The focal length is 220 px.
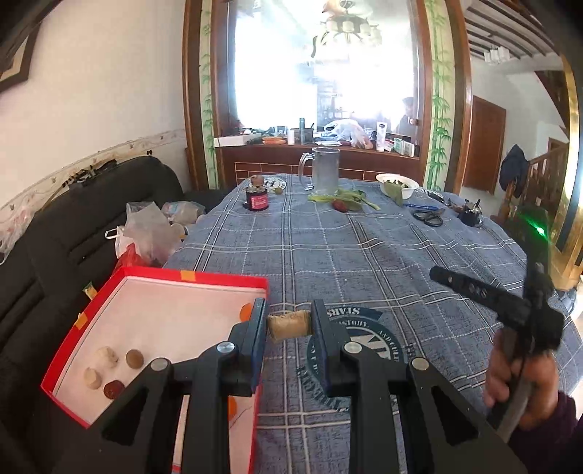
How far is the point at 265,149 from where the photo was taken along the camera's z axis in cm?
118.6

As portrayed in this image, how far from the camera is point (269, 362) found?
22.7 centimetres

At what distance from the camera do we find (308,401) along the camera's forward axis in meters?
0.186

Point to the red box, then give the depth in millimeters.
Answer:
(196, 279), 317 millimeters

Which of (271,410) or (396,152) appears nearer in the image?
(271,410)

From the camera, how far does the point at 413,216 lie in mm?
550

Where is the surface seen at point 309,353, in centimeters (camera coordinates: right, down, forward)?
(2.3, 12.2, 23.8)

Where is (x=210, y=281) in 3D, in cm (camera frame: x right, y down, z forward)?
(-11.7, 5.1, 31.8)

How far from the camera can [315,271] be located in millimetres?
368

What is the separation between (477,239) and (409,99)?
3.177 ft

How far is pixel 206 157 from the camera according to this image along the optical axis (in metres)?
1.482

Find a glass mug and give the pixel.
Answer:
(325, 170)

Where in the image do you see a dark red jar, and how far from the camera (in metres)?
(257, 198), 0.562 metres

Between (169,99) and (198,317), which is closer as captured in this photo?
(198,317)

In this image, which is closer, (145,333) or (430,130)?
(145,333)

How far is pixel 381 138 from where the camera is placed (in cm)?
101.1

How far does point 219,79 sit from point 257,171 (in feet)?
2.265

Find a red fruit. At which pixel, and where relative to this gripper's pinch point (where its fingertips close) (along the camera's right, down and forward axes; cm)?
[337, 205], offset (12.6, -14.1, 43.4)

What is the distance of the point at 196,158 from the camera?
1.433 metres

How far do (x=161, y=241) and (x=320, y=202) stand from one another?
594mm

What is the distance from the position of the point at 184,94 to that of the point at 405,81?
138.2cm
